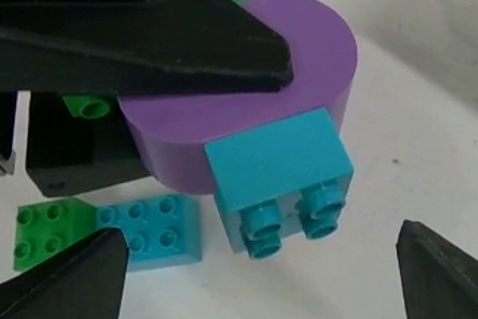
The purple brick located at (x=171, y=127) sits 0.036 m from the gripper's fingertips.
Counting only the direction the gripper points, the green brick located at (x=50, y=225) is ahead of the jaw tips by 0.072 m.
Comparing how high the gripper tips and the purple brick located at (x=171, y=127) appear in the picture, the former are lower.
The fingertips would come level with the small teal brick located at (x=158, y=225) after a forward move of 0.075 m.
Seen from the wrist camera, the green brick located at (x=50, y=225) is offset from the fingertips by 0.103 m left.
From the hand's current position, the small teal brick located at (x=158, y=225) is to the left.
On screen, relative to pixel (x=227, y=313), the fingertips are higher.
